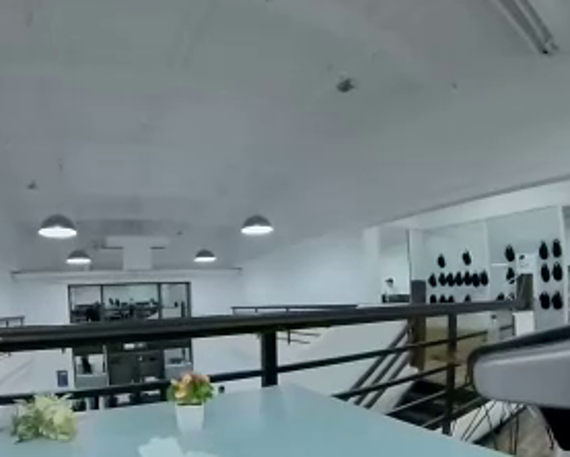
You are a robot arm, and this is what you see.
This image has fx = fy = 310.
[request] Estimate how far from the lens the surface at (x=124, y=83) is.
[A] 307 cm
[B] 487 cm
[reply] A
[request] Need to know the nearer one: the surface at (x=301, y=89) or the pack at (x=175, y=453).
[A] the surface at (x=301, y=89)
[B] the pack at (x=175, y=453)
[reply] B
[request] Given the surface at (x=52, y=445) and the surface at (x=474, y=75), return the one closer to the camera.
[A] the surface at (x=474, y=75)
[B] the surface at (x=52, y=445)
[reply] B
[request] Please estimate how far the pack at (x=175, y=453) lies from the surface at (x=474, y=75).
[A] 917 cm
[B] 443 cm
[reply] B
